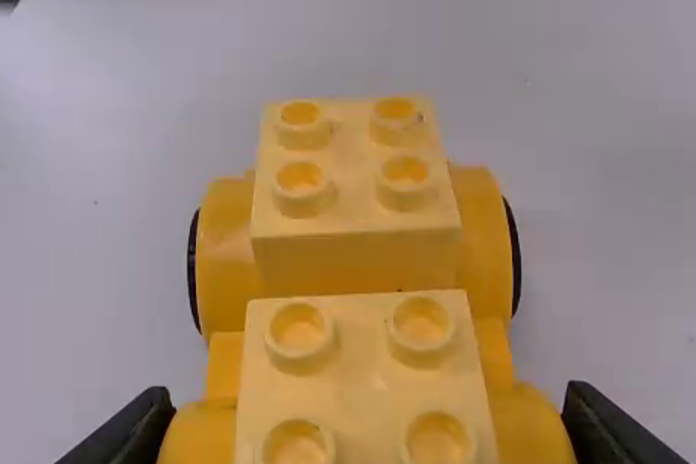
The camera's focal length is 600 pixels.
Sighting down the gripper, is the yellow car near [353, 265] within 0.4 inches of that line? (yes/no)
No

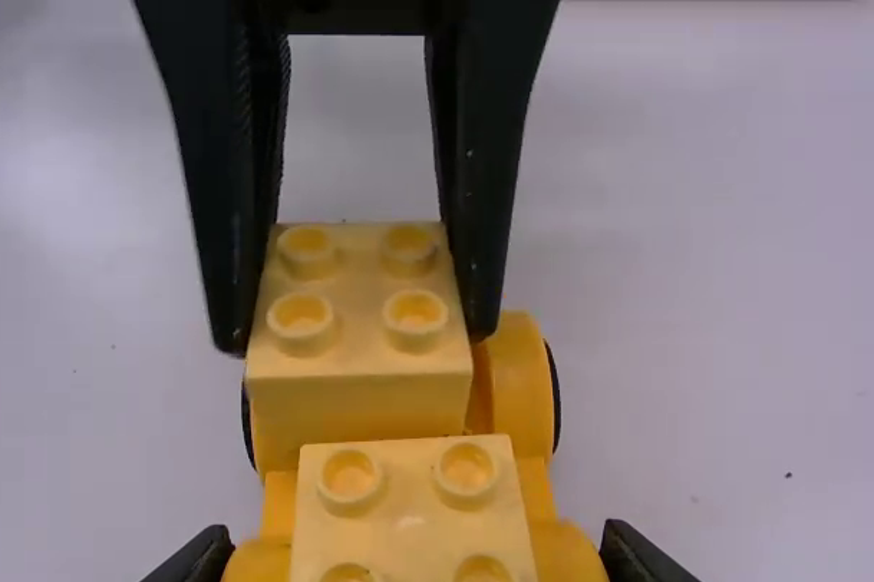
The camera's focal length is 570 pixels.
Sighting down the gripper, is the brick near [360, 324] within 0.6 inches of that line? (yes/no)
No

